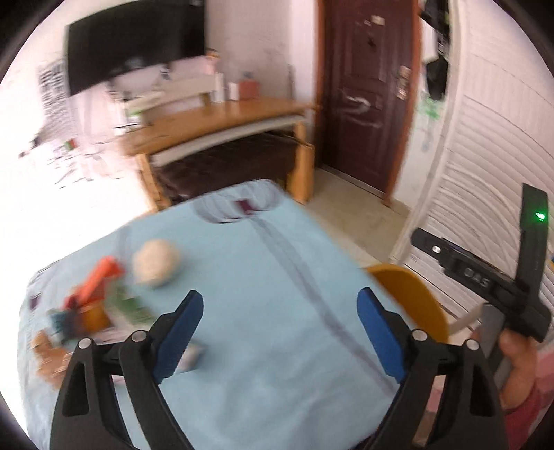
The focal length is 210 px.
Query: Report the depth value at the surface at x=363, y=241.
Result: Roughly 132.4 centimeters
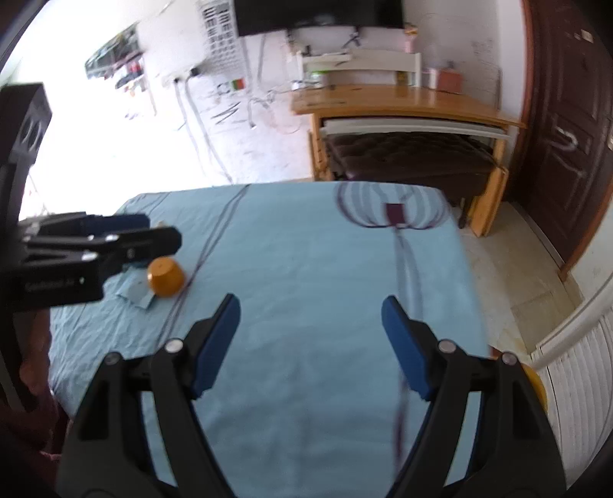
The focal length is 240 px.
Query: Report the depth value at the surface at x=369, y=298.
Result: Roughly 18.4 centimeters
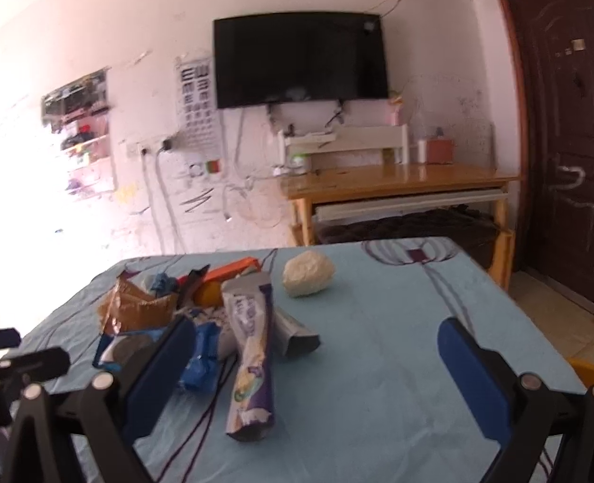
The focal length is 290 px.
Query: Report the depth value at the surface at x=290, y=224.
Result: Roughly 164.0 centimeters
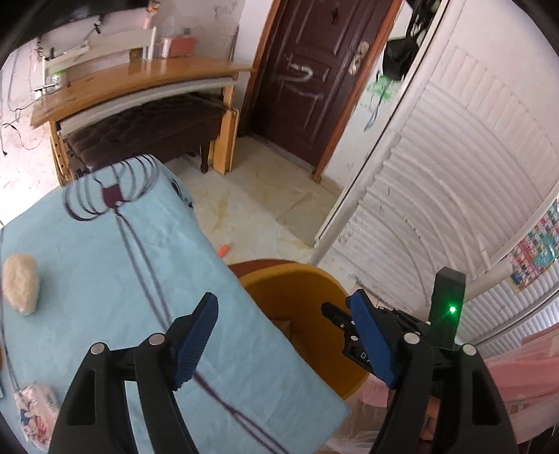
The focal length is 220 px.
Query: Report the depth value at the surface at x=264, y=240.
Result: Roughly 120.4 centimeters
